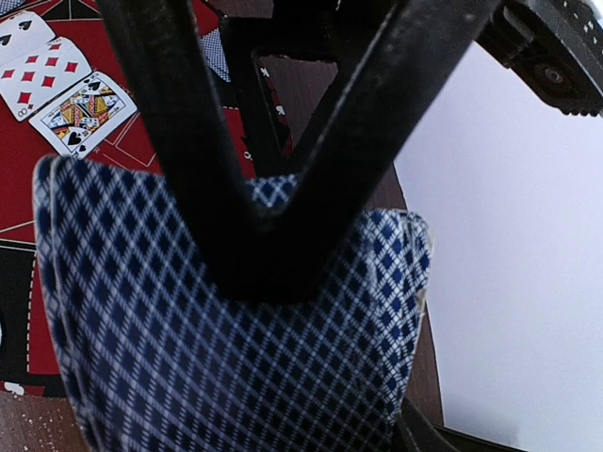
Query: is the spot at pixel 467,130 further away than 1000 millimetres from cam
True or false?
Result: false
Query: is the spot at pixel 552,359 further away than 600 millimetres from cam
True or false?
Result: false
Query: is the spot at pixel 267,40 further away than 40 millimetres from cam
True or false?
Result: true
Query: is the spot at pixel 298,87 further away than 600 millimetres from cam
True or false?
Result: false
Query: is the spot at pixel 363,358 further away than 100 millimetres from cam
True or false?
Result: false
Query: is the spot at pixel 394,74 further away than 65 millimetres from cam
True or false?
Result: false
